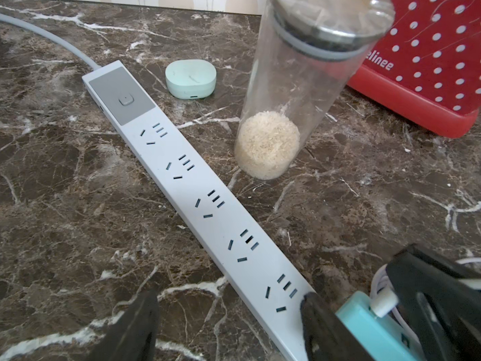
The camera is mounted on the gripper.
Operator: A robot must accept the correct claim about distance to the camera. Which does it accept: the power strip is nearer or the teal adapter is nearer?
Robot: the teal adapter is nearer
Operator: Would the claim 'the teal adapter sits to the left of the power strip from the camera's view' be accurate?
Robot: no
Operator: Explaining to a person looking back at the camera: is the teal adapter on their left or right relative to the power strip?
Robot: left
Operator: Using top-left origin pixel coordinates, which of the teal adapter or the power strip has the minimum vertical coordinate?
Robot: the power strip
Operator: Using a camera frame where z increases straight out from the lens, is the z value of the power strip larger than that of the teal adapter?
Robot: yes
